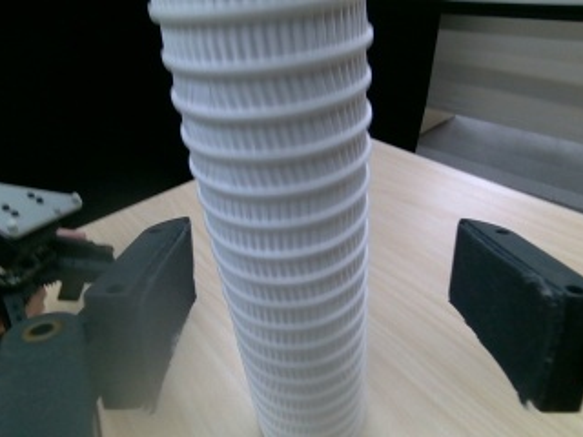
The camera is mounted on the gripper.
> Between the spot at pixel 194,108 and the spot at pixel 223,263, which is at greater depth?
spot at pixel 223,263
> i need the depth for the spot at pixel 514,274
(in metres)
0.077
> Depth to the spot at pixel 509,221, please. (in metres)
0.448
